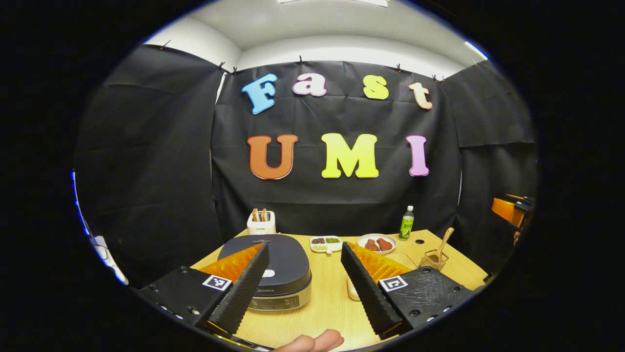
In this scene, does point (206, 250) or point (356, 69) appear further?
point (356, 69)

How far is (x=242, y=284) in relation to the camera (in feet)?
0.222

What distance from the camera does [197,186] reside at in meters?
0.770

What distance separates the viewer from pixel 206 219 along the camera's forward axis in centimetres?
79.9

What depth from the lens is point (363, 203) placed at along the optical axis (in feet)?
2.748

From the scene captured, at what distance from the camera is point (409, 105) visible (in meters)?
0.810

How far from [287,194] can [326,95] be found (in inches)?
29.80

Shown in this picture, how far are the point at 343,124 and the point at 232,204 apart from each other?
34.92 inches

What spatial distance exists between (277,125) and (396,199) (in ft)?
2.906

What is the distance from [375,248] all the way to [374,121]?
2.653 feet

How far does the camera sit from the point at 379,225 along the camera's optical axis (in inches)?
32.76

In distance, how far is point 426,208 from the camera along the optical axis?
2.518ft

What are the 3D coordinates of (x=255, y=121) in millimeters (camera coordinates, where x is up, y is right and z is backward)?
(404, -358, -902)

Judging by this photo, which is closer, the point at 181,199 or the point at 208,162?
the point at 181,199

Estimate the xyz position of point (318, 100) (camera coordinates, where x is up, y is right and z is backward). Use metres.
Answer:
(0.549, 0.046, -0.888)

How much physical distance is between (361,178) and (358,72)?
889 millimetres

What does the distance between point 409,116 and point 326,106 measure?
563 millimetres

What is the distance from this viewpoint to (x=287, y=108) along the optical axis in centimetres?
89.7

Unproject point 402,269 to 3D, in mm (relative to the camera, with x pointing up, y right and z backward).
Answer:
(-76, 66, -78)

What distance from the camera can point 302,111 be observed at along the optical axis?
89.8cm
